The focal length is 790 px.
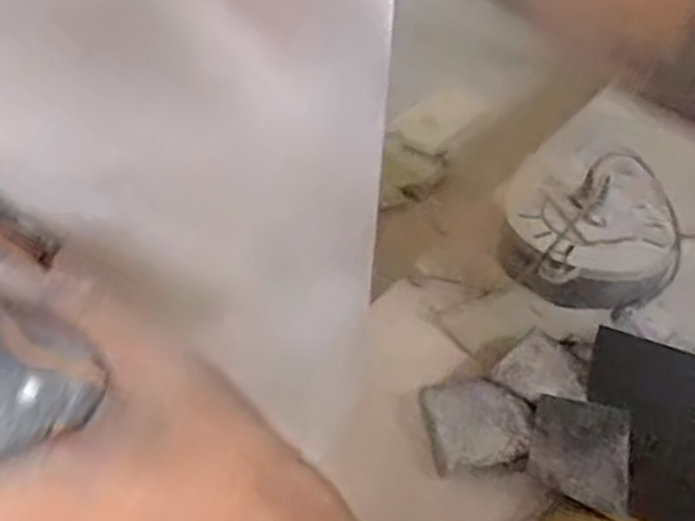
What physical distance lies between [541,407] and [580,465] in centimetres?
7.6

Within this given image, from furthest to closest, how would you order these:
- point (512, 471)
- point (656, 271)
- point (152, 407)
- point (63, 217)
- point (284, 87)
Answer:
point (656, 271), point (512, 471), point (284, 87), point (63, 217), point (152, 407)

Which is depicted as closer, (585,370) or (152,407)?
(152,407)

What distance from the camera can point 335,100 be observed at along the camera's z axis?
0.606 metres

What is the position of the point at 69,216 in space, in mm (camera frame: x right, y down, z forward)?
(-134, -21, 398)

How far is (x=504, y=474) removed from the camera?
758 mm

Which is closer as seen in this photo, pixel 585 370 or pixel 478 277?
pixel 585 370

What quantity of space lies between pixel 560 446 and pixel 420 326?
0.771 ft

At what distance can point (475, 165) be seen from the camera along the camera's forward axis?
140.0 cm

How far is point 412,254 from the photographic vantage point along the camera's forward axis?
4.172 feet

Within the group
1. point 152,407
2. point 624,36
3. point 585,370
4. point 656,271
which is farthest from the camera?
point 656,271

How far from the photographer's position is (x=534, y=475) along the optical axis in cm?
75.5

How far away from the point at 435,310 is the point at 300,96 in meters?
0.468

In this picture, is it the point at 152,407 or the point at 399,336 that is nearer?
the point at 152,407

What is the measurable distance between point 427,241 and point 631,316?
1.369 ft

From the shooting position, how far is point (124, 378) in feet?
0.940

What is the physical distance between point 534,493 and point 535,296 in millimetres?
316

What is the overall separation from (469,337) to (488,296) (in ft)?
0.253

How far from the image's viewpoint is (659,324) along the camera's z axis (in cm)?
96.4

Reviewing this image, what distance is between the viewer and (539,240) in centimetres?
99.1

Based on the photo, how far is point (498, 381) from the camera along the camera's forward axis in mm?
841

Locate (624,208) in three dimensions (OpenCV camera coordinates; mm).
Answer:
(366, -67, 1028)

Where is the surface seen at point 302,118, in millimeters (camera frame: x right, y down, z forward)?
(-30, -101, 575)
